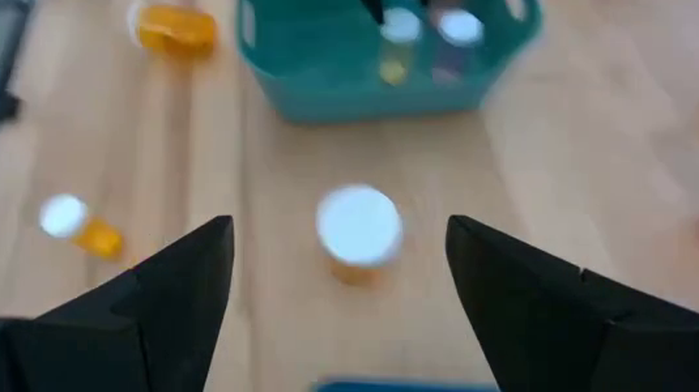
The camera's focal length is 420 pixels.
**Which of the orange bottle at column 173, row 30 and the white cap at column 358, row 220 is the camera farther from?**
The orange bottle

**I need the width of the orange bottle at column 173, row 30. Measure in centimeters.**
Around 4.3 cm

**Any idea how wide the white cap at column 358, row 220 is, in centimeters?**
Around 4.6 cm

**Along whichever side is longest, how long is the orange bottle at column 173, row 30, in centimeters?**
Around 7.6 cm

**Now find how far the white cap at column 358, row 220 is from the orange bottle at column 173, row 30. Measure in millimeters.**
Around 251 mm

